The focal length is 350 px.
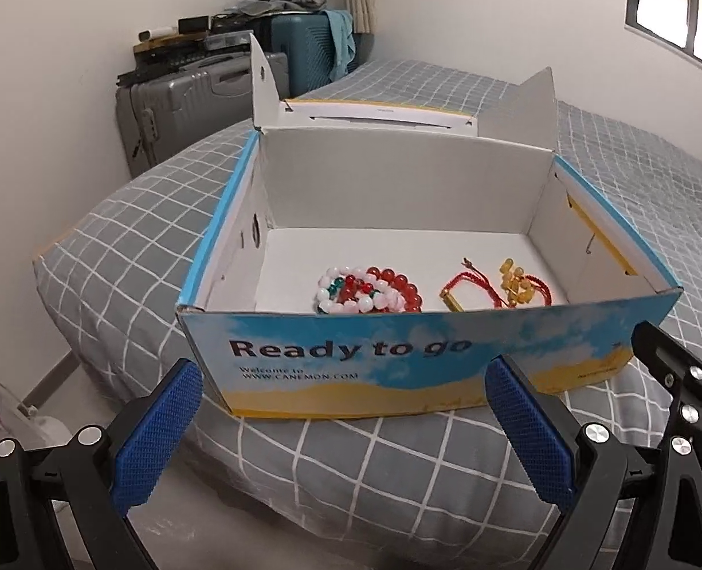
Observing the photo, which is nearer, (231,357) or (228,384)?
(231,357)

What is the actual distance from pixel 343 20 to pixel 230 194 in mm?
1128

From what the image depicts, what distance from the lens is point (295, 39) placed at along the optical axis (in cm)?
84.0

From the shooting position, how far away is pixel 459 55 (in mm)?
1065

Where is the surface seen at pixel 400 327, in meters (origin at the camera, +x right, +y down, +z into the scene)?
(0.023, 0.020, 0.161)

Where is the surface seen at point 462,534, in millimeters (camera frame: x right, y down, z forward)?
(80, 179, 197)

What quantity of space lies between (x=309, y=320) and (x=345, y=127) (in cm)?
23.1

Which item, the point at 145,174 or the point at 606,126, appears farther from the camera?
the point at 606,126

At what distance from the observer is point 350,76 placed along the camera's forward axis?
1030mm

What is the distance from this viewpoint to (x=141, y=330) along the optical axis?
0.938ft

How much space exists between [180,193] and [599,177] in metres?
0.847

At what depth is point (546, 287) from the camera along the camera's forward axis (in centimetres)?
33.3

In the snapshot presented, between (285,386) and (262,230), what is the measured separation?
0.202 meters

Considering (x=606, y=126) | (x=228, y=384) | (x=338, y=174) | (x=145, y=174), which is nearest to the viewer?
(x=228, y=384)

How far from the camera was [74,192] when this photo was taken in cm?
66.0

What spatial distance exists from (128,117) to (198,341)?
2.646 ft

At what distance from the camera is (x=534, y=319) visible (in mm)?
167

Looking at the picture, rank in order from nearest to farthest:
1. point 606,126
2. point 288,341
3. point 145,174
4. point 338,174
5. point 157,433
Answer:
point 157,433
point 288,341
point 338,174
point 145,174
point 606,126

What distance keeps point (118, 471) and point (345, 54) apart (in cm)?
126.0

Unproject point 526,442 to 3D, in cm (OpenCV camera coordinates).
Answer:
(4.8, 4.4, 8.2)

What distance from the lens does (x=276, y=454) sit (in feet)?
0.764

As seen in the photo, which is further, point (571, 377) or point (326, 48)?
point (326, 48)

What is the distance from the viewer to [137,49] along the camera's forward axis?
623 mm
